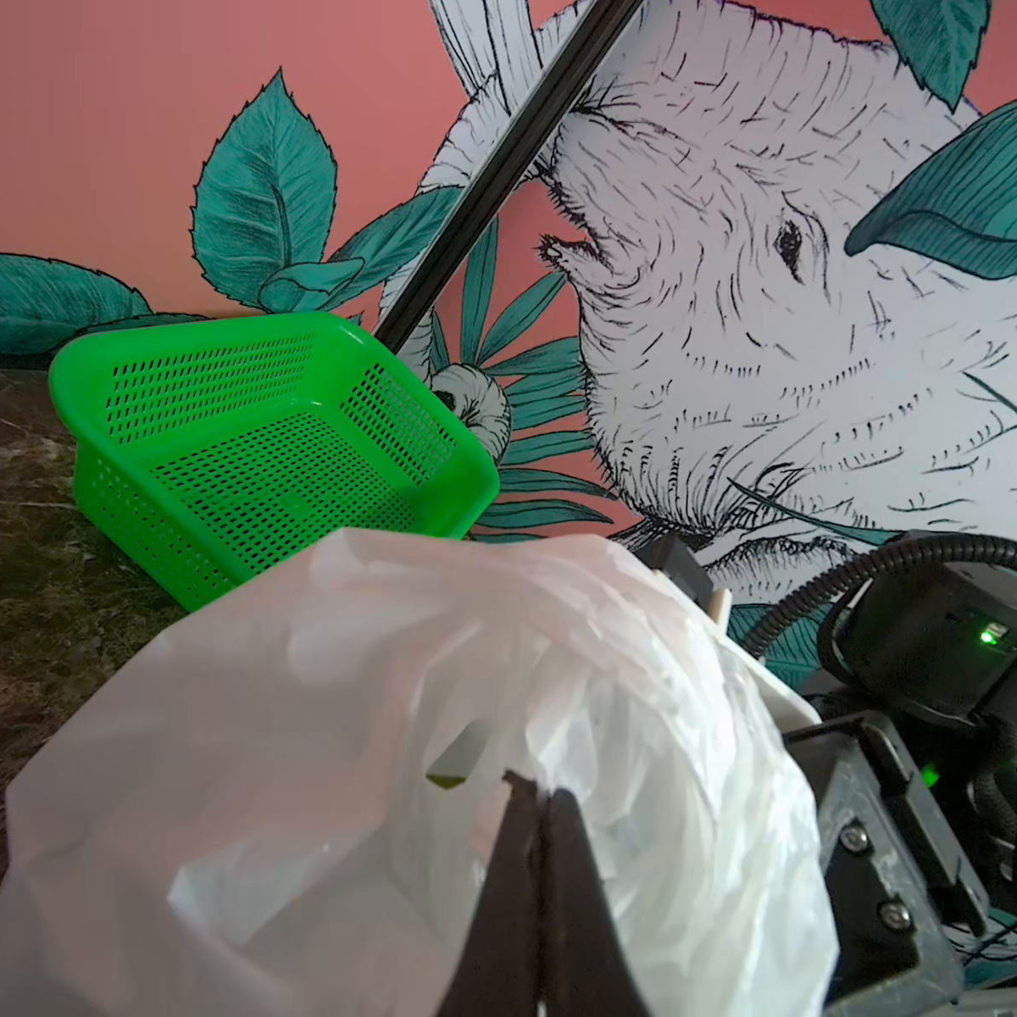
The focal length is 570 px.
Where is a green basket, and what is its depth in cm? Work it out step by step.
Position in the image: (259, 432)
Endpoints: (74, 490), (431, 393)
Span in the image = √((431 - 74)² + (490 - 393)²) = 370 px
Physical span ≈ 35.7 cm
Distance = focal length × physical span / span in the image = 570 × 35.7 / 370 = 55.0 cm
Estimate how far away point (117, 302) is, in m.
0.51
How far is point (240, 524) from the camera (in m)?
0.48
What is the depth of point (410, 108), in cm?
57.8
